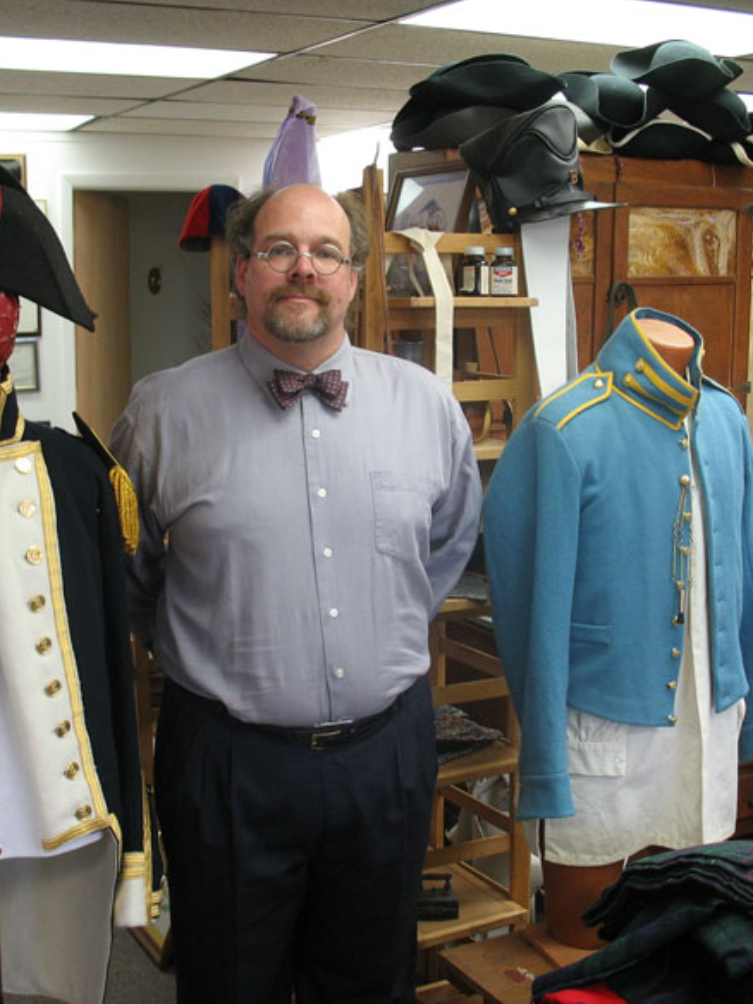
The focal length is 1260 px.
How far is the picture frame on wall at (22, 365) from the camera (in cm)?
643.8
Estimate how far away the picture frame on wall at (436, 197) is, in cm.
289.1
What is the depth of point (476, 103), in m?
2.746
